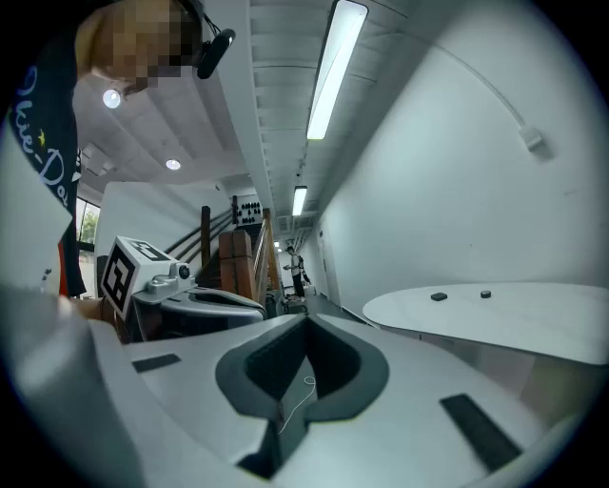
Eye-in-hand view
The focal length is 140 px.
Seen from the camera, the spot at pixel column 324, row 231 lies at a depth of 3.51 m.
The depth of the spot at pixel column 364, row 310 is 0.71 m.
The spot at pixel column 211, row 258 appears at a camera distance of 2.86 m.
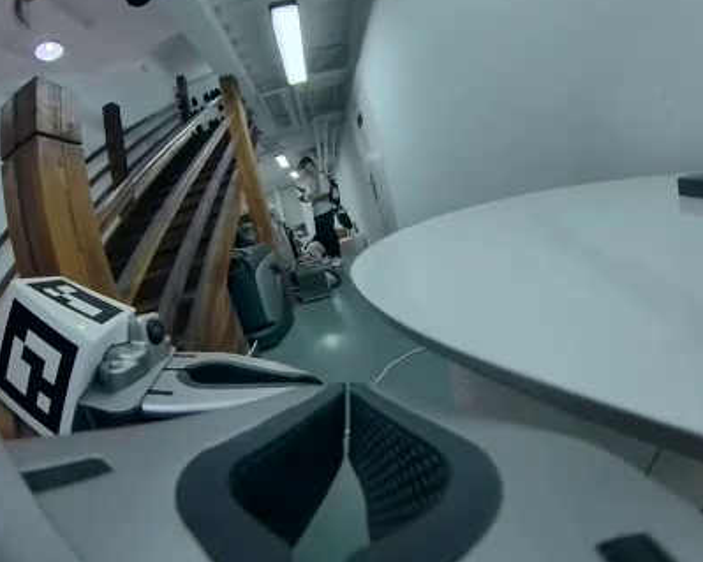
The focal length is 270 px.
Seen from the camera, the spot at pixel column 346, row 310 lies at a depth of 2.32 m.
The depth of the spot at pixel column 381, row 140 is 2.38 m.
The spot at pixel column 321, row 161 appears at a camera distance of 4.42 m.
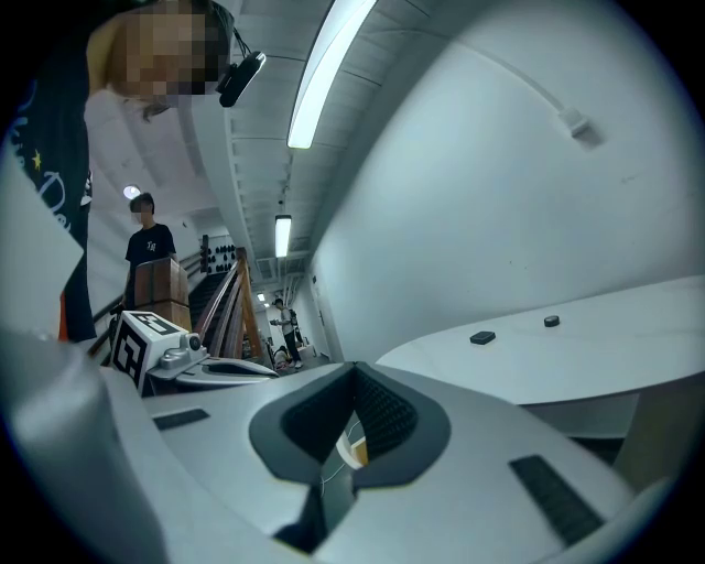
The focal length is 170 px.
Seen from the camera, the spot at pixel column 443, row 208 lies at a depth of 0.78 m.
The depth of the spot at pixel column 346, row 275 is 2.05 m.
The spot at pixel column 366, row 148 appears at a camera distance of 1.22 m.
